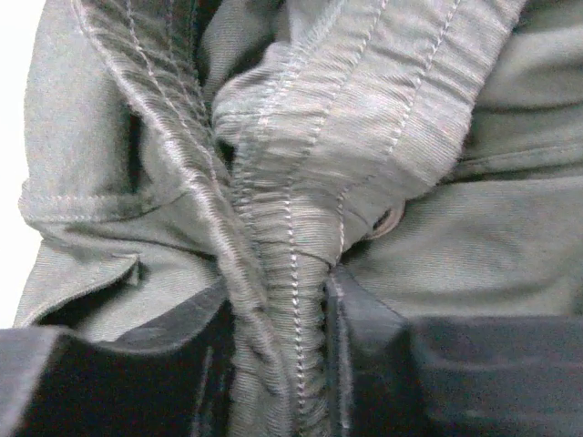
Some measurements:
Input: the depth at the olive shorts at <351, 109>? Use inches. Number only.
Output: 4.3
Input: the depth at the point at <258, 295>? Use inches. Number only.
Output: 4.1
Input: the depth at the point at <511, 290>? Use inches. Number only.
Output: 5.6
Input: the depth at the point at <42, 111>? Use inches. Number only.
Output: 5.4
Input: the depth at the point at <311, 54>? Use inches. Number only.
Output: 4.4
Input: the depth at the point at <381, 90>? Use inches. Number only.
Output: 4.3
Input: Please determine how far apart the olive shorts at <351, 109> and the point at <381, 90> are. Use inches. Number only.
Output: 0.4
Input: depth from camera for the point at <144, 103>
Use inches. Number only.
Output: 4.3
